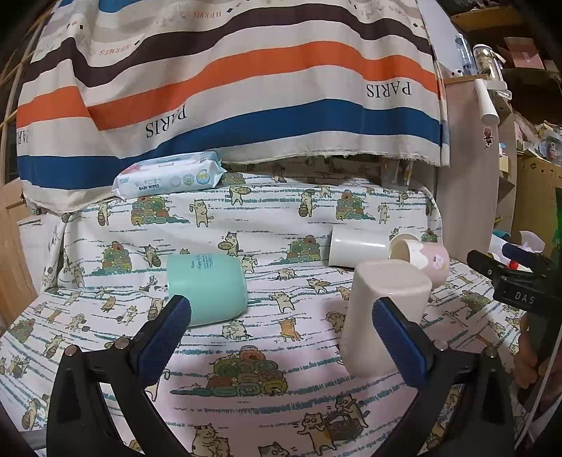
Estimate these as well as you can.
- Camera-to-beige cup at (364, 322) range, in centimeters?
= 16.1
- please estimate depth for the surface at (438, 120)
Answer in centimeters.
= 37.9
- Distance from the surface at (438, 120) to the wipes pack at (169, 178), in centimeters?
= 62.7
